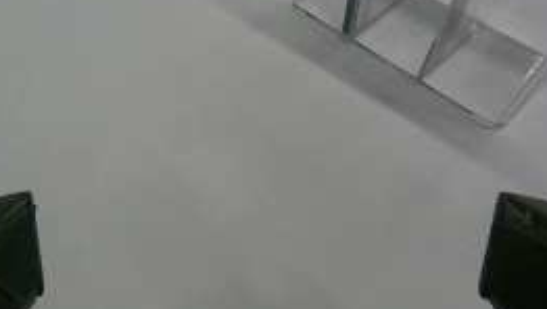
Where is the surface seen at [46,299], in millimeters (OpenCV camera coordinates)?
(-89, 57, 165)

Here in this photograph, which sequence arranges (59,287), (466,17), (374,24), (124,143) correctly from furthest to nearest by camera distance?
(374,24), (466,17), (124,143), (59,287)

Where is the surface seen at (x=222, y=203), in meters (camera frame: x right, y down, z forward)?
(-0.022, 0.021, 0.193)

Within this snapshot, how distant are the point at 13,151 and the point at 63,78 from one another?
4.8 cm

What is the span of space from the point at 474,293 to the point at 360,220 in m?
0.050

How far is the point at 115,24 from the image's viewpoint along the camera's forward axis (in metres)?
0.253

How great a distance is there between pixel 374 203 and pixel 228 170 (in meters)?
0.064

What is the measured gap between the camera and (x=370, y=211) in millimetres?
195

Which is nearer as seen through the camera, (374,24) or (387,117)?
(387,117)

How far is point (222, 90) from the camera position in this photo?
22.8cm

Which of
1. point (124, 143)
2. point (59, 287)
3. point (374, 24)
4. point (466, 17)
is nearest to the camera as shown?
point (59, 287)

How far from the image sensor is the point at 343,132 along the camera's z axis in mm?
217

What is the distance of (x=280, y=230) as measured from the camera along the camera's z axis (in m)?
0.188

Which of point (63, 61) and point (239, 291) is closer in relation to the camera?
point (239, 291)

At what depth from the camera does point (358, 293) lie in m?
0.176

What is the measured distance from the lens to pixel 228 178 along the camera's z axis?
20.0 cm

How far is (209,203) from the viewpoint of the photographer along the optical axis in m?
0.193

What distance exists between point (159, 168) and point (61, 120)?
0.059m

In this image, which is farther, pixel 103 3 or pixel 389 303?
pixel 103 3

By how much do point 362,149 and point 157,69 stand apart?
110 millimetres

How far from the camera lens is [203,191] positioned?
196 mm

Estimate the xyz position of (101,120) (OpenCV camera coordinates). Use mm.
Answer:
(-84, -17, 215)
